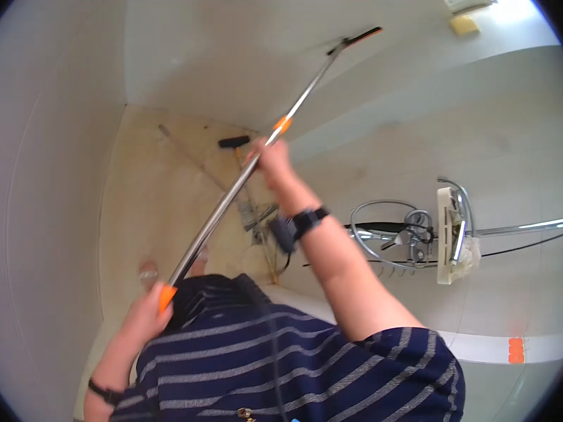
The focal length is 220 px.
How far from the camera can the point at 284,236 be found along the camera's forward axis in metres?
0.375

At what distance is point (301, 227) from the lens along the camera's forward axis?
0.370m

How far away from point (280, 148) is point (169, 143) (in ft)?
3.461

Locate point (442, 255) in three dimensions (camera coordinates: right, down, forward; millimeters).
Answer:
(451, 125, 471)

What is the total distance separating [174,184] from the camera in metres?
1.117

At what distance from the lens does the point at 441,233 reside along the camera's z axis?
48.4 centimetres

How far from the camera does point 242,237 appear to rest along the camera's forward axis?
4.528 feet

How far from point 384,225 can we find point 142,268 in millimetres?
1121

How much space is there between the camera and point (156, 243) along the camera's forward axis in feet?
3.124

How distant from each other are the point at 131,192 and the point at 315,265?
1080 millimetres

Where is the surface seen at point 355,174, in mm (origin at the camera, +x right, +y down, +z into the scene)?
(283, -139, 784)

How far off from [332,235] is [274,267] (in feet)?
3.724

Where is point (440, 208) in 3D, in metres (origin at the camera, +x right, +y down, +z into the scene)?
(0.447, -0.005, 0.486)

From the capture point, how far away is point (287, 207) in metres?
0.371

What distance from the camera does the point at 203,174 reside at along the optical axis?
121.7cm

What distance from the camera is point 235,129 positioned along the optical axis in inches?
52.81
